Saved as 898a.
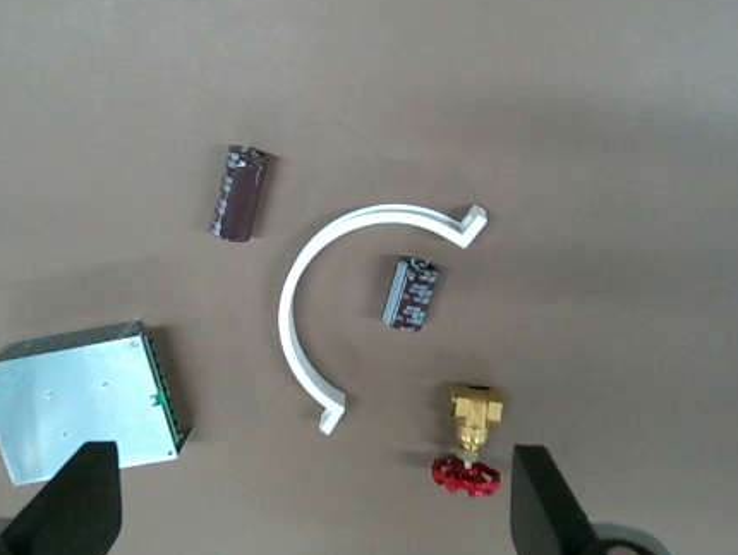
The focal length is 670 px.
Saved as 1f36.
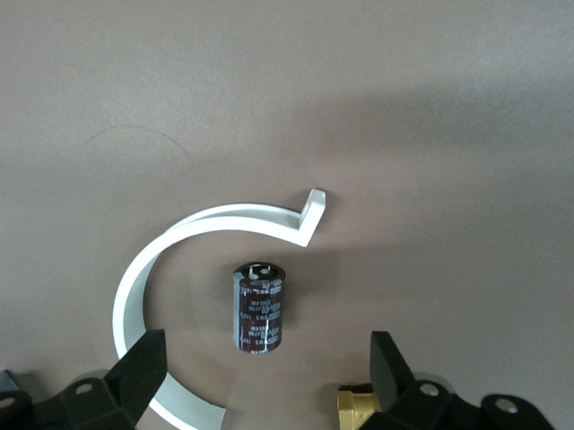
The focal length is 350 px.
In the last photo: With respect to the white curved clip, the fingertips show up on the right side of the frame.
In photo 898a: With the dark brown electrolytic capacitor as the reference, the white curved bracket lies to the right in the picture.
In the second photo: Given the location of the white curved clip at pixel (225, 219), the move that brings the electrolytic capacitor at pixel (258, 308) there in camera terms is 1.6 cm left, 4.9 cm up and 1.0 cm back.
